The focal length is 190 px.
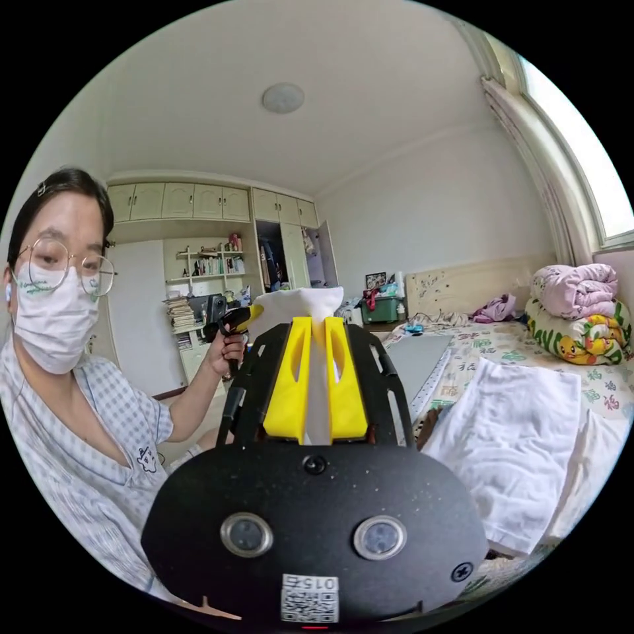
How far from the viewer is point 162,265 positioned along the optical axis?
229.0 cm

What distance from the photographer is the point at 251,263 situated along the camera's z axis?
2913 millimetres

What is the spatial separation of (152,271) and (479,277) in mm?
4620

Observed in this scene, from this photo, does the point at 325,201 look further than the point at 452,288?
Yes

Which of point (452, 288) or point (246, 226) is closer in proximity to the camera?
point (452, 288)

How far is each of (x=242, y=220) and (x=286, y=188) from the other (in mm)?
1113

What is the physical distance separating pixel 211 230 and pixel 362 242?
101.28 inches

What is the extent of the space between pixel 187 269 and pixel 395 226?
3370mm

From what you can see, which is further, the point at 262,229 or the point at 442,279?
the point at 262,229

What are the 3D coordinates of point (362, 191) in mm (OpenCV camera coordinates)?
(804, -2279, 2688)

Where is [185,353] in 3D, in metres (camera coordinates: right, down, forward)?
(-1.678, 0.392, 2.022)

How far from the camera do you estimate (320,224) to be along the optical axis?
347.0 centimetres

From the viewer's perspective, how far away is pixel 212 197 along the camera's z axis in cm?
225.4

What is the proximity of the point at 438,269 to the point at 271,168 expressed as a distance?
2952 mm

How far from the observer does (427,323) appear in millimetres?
1883

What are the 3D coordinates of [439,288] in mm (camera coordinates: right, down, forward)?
(1636, -459, 2115)

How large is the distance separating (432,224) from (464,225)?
0.45 metres

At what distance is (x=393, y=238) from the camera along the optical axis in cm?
251.4

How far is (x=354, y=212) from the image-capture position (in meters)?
2.88

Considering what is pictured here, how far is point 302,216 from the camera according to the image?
327.3cm

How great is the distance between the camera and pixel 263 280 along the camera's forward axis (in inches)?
111.44
